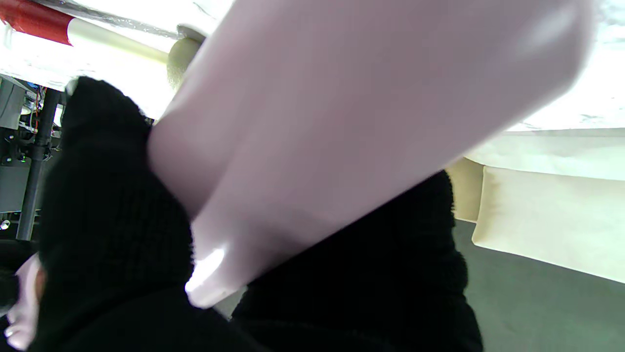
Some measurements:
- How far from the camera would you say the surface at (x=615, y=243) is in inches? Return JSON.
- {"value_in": 14.5}
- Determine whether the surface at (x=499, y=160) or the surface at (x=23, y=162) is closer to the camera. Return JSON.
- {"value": "surface at (x=499, y=160)"}
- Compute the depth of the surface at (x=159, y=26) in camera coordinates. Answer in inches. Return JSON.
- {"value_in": 10.6}
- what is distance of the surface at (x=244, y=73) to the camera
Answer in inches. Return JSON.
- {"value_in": 2.6}
